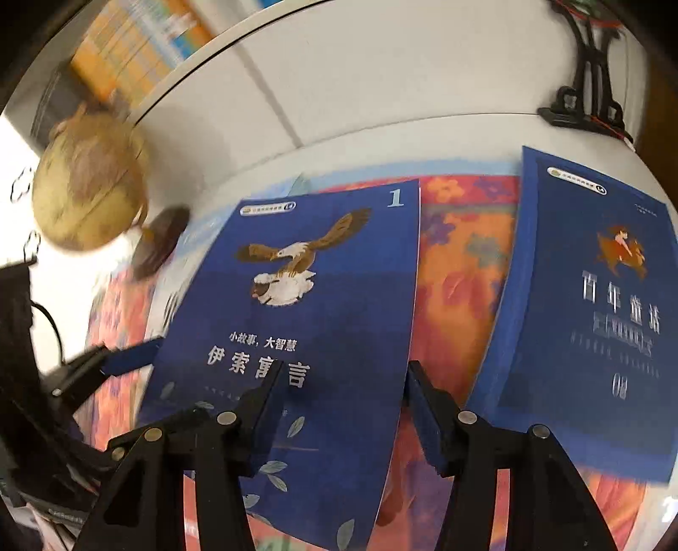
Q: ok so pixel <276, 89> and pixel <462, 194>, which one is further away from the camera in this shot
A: Pixel <276, 89>.
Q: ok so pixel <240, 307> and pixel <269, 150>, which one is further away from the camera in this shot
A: Pixel <269, 150>.
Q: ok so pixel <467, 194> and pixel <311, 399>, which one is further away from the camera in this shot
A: Pixel <467, 194>.
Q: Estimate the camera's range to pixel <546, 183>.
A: 13.2cm.
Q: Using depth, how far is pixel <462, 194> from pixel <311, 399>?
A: 17.0cm.
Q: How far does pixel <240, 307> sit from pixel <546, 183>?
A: 22.8cm.
